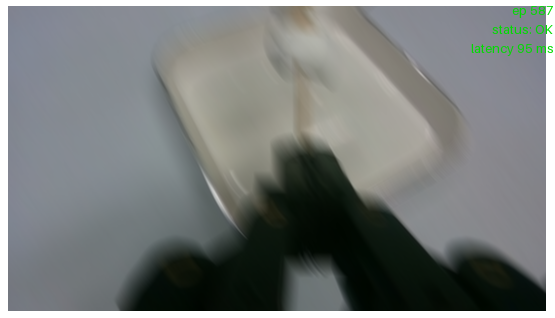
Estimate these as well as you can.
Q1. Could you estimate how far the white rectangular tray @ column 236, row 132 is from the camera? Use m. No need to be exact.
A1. The depth of the white rectangular tray @ column 236, row 132 is 0.17 m.

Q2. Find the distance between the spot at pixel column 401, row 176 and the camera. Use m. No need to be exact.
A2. The camera sees the spot at pixel column 401, row 176 at a depth of 0.16 m.

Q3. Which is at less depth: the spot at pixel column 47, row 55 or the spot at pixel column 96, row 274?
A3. Depth-wise, of the spot at pixel column 47, row 55 and the spot at pixel column 96, row 274, the nearer is the spot at pixel column 96, row 274.

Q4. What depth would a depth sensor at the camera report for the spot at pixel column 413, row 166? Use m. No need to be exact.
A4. The spot at pixel column 413, row 166 lies at roughly 0.17 m from the camera.

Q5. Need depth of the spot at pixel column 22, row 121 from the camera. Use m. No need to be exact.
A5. Along the camera's viewing axis, the spot at pixel column 22, row 121 is 0.17 m out.

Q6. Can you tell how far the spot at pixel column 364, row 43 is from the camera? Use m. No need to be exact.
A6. Looking through the camera, the spot at pixel column 364, row 43 is about 0.20 m away.

